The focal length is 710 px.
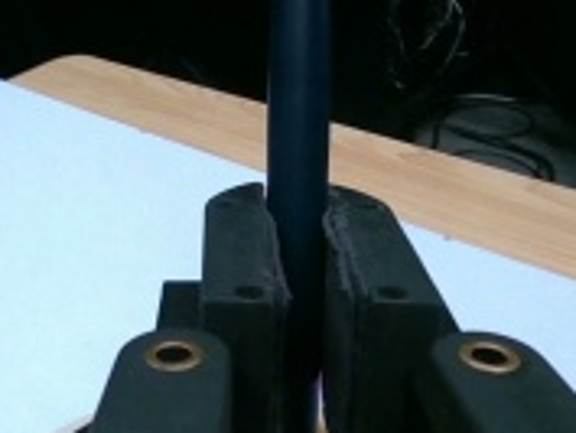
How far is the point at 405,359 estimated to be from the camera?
3.11 inches

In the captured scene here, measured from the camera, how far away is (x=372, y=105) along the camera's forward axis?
1583 mm

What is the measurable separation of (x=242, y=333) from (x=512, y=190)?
0.336 metres

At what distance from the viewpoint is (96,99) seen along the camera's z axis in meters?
0.510

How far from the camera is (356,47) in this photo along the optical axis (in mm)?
1525

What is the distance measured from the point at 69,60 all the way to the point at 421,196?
336 mm

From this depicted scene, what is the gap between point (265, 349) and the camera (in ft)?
0.256

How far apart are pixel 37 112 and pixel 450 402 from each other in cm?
43.4

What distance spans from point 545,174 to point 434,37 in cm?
43.1

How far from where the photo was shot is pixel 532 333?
0.884 feet

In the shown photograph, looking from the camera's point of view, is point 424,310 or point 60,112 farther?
point 60,112

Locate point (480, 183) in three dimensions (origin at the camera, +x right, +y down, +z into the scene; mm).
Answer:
(103, -18, 394)

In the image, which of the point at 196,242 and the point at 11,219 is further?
the point at 11,219

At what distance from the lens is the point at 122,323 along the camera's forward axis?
284mm

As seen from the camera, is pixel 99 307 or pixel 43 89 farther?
pixel 43 89

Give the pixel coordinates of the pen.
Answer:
[297,27]

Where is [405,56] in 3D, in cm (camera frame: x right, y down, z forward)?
(27.1, -37.5, 169.7)

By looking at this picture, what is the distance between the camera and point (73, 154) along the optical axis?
0.403 meters
